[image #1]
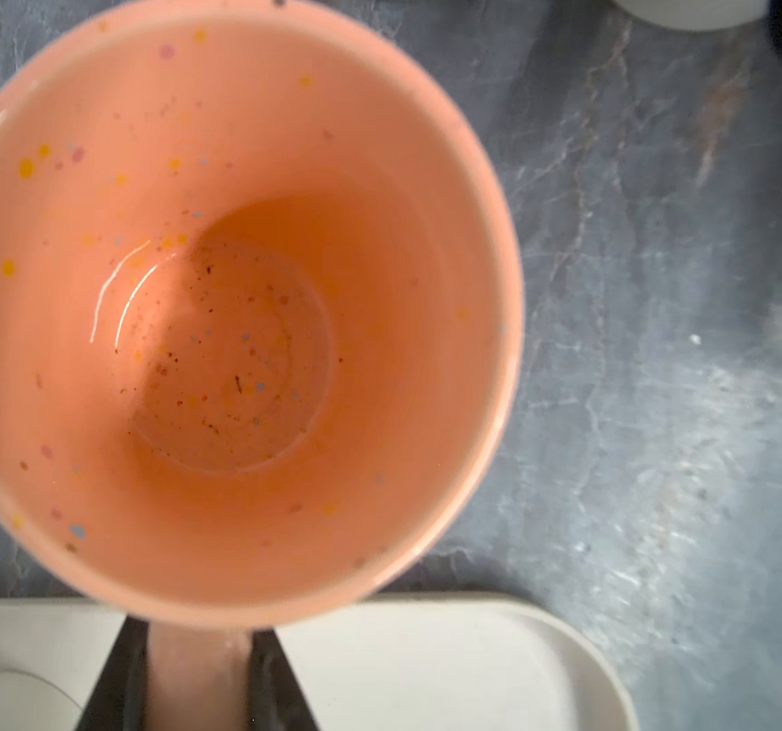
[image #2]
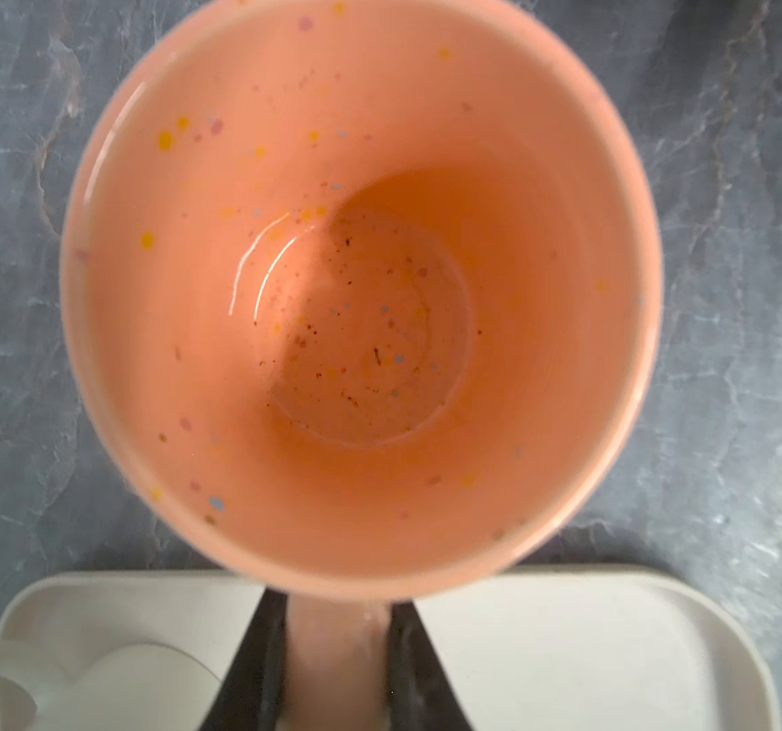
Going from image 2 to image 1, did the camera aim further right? yes
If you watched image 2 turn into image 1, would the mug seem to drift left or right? left
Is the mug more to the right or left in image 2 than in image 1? right
